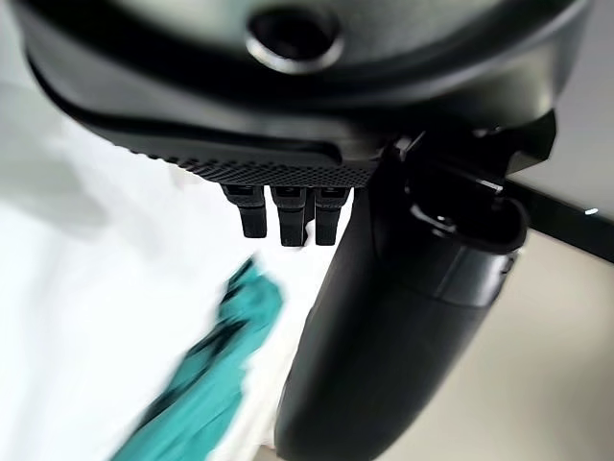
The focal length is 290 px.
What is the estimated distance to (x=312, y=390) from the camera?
0.086 metres

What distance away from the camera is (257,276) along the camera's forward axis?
1.347ft

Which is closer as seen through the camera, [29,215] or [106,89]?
[106,89]

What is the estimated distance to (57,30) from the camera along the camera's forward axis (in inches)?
1.78

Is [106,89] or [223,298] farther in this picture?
[223,298]

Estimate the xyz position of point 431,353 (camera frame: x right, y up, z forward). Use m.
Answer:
(0.026, -0.027, 0.069)

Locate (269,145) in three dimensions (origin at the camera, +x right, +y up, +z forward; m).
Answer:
(-0.012, 0.022, 0.068)

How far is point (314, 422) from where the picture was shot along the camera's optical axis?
0.292 ft

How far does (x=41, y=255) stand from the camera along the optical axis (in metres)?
0.148

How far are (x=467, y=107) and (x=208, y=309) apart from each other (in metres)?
0.332

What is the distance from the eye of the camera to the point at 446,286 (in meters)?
0.059

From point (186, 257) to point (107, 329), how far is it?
7.7 centimetres

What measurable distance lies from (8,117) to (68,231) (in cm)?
5.9

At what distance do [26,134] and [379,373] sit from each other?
0.183 meters

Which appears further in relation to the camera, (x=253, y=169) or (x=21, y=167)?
(x=21, y=167)

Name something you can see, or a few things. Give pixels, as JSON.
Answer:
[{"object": "teal shirt", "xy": [206, 385]}]

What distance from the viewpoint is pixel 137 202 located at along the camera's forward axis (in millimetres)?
191

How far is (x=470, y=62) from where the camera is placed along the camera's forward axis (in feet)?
0.147
